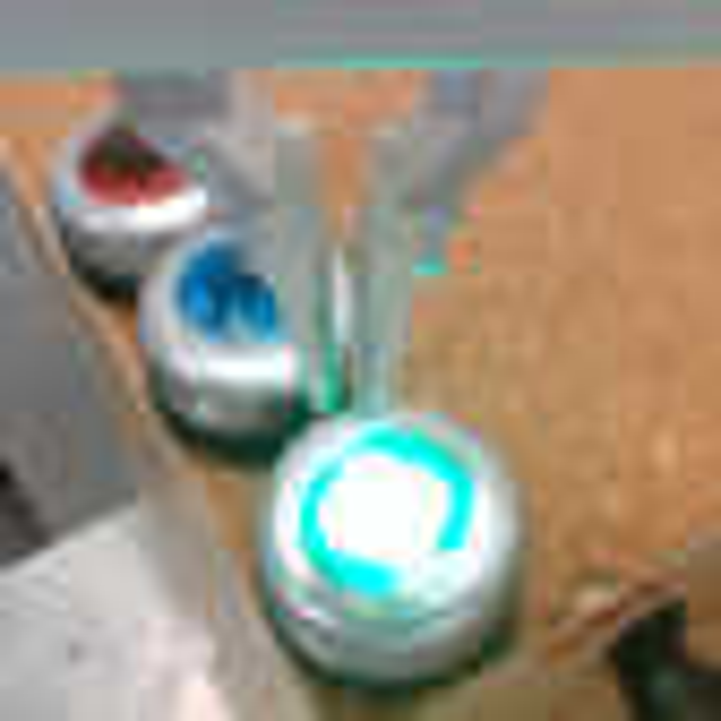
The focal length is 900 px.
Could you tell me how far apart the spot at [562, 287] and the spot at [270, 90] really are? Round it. around 16 cm
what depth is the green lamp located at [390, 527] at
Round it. around 21 cm
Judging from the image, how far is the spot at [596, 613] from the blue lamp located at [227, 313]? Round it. around 13 cm
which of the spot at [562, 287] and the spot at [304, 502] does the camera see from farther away the spot at [562, 287]
